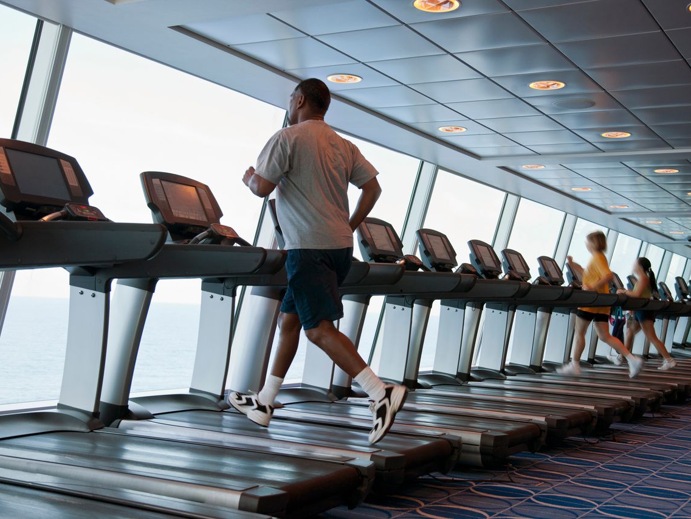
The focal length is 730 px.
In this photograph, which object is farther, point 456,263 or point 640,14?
point 456,263

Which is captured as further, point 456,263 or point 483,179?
point 483,179

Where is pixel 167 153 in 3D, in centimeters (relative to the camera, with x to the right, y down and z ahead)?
(-164, -97, 679)

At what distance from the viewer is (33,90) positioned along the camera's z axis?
201 inches

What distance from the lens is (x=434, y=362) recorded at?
20.4 feet

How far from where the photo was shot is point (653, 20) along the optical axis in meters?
4.79

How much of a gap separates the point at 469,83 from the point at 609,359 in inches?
204

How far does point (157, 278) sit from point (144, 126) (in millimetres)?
3662

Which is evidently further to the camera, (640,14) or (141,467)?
(640,14)

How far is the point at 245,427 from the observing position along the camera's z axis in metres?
3.29

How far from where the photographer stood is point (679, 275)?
74.3ft

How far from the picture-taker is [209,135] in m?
7.08

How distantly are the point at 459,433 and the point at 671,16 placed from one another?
3.16m

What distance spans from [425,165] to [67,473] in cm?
812

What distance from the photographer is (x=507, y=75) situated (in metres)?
6.08

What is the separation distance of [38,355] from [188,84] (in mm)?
4724

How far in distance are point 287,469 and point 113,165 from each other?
4301mm

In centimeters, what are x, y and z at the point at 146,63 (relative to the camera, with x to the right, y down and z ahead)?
(-169, -166, 627)

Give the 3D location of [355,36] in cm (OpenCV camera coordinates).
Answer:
(7, -163, 536)

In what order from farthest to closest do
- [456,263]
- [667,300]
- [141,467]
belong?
[667,300] → [456,263] → [141,467]

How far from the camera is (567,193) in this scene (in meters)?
11.9

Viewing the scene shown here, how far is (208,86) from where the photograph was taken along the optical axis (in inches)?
270

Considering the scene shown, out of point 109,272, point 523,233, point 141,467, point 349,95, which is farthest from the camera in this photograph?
point 523,233
